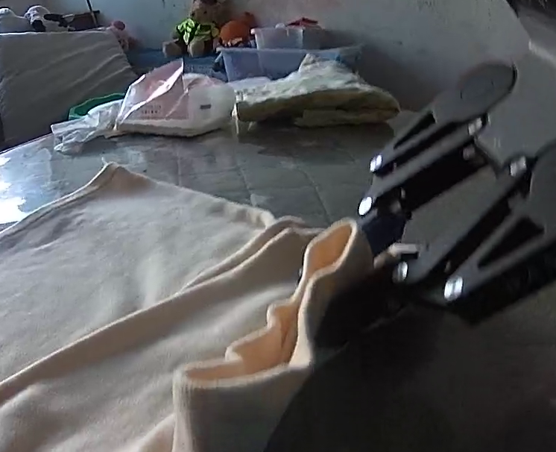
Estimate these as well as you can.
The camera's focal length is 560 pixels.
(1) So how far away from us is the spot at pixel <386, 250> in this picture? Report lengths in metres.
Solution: The camera is 0.250 metres from the spot at pixel <386, 250>.
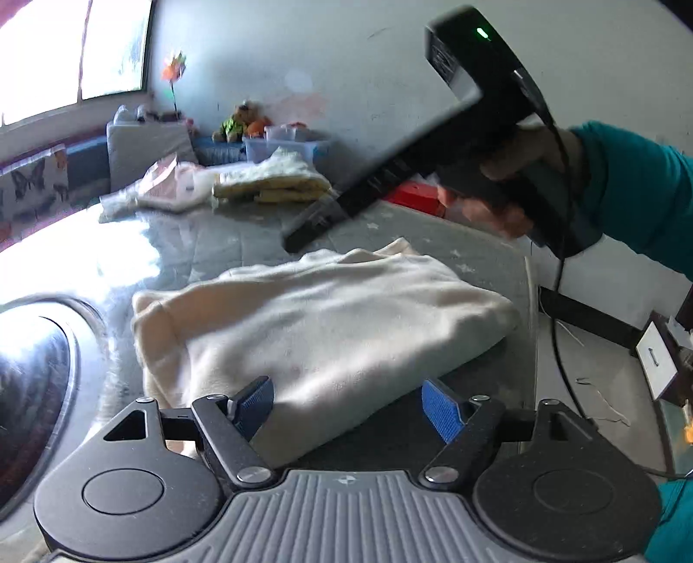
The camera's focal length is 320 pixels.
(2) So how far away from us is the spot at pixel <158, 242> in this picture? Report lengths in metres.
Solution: The camera is 0.342 metres from the spot at pixel <158, 242>.
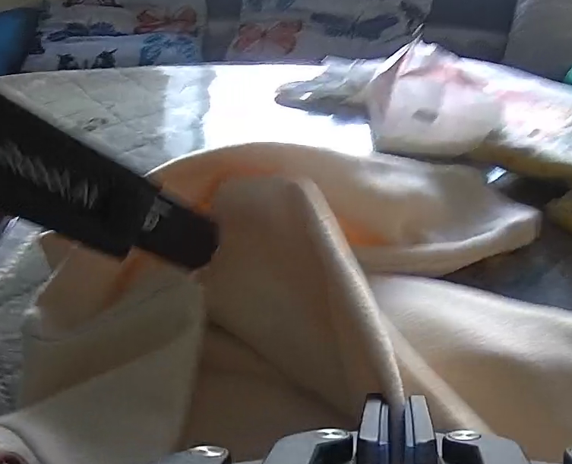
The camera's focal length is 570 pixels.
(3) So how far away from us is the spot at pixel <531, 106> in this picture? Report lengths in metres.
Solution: The camera is 0.480 metres from the spot at pixel <531, 106>.
